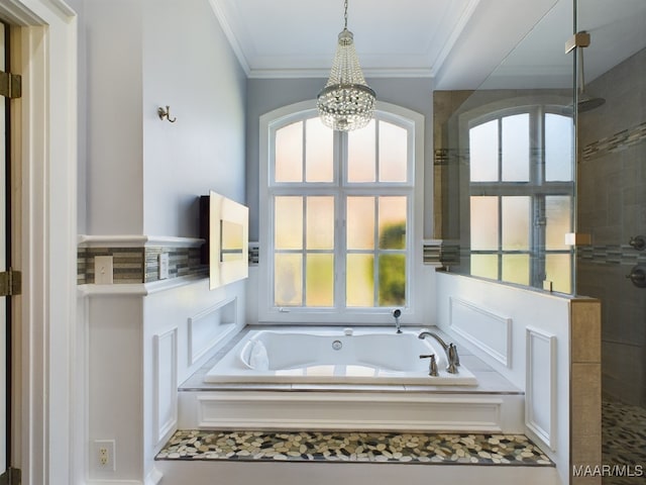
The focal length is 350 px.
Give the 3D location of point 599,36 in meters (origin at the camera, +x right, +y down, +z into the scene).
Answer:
(1.34, -0.99, 1.71)

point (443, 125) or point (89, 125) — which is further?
point (443, 125)

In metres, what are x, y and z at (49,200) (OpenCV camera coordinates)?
(-0.95, -0.15, 1.23)

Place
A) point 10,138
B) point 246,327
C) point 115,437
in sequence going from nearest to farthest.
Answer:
1. point 10,138
2. point 115,437
3. point 246,327

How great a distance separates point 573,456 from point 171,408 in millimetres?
1730

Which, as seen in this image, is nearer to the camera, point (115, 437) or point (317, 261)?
point (115, 437)

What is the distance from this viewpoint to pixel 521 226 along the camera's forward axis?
2.10 metres

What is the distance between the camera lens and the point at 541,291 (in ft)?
5.39

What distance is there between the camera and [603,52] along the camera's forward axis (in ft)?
5.90

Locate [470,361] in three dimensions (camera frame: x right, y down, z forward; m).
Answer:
(0.90, 0.73, 2.16)

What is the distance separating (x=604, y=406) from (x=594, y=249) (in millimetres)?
764

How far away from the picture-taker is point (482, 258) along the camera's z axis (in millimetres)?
2375

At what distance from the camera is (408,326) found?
3.01m

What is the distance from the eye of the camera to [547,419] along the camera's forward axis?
1.54m

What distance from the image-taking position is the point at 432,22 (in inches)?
97.7

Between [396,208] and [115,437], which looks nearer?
[115,437]

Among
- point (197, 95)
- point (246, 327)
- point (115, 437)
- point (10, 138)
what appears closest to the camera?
point (10, 138)

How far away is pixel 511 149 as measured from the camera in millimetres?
2227

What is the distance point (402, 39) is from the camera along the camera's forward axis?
106 inches

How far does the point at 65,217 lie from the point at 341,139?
2294 millimetres

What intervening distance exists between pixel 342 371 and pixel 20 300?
140 cm

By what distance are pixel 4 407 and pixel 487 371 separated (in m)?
2.16

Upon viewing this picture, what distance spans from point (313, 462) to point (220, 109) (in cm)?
212
